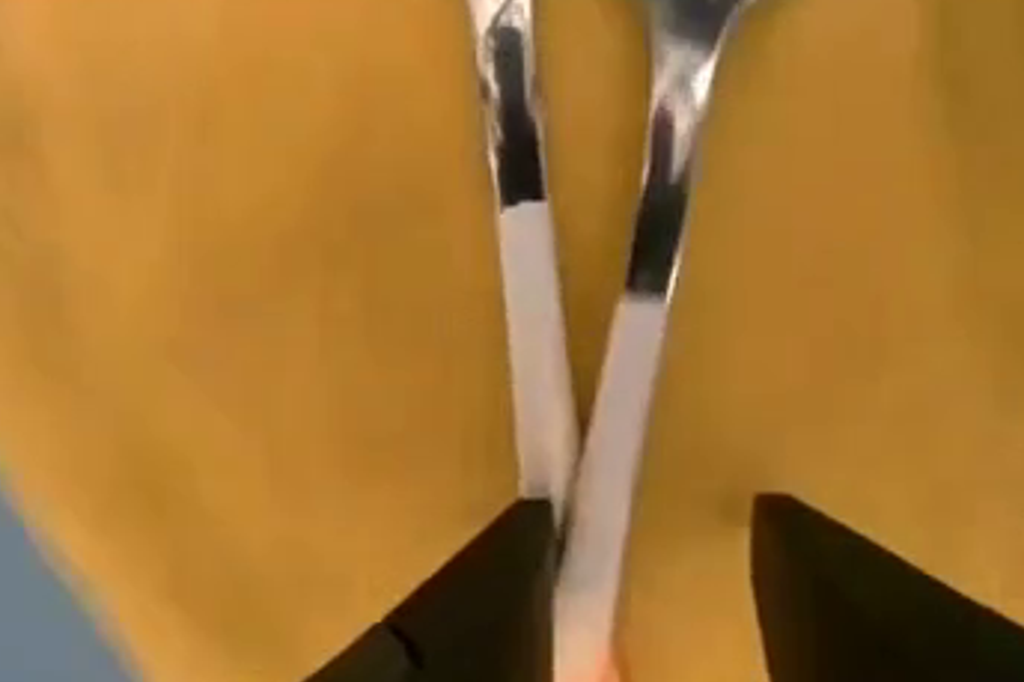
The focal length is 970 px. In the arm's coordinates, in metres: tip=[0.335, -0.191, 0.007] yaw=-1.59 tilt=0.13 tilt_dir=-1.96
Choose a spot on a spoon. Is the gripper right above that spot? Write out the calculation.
Spoon: at (644, 302)
Where the gripper would land: (644, 528)
Gap right in the image ≈ -0.002 m
Gap up in the image ≈ 0.028 m
Image right, in the arm's axes = (cos(yaw), sin(yaw)) = (cos(-1.59), sin(-1.59)) = (-0.019, -1.000)
Image up, in the arm's axes = (-sin(yaw), cos(yaw)) = (1.000, -0.019)
Move = gap right × image right + gap up × image up = -0.002 × (-0.019, -1.000) + 0.028 × (1.000, -0.019) = (0.028, 0.001) m
Target = tip + move = (0.335, -0.191) + (0.028, 0.001) = (0.363, -0.190) m
Length of the move = √(0.028² + 0.001²) = 0.028 m
Lined up (within 0.02 m)? 0.028 ≥ 0.02, so no
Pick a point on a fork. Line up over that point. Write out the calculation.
Fork: at (501, 168)
Where the gripper would land: (644, 528)
Gap right in the image ≈ -0.015 m
Gap up in the image ≈ 0.042 m
Image right, in the arm's axes = (cos(yaw), sin(yaw)) = (cos(-1.59), sin(-1.59)) = (-0.019, -1.000)
Image up, in the arm's axes = (-sin(yaw), cos(yaw)) = (1.000, -0.019)
Move = gap right × image right + gap up × image up = -0.015 × (-0.019, -1.000) + 0.042 × (1.000, -0.019) = (0.042, 0.014) m
Target = tip + move = (0.335, -0.191) + (0.042, 0.014) = (0.377, -0.177) m
Length of the move = √(0.042² + 0.014²) = 0.044 m
Lined up to begin with (within 0.02 m)? 0.044 ≥ 0.02, so no
